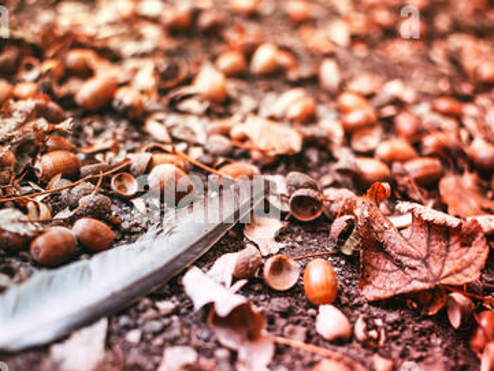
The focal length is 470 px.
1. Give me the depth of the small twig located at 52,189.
20.9cm
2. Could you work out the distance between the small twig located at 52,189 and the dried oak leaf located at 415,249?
16.0cm
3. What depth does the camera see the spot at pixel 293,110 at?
26.5cm
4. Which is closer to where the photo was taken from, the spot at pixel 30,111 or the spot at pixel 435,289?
the spot at pixel 435,289
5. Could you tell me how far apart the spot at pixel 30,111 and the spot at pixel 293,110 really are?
14.0cm
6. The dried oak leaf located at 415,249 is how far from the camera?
19.8cm
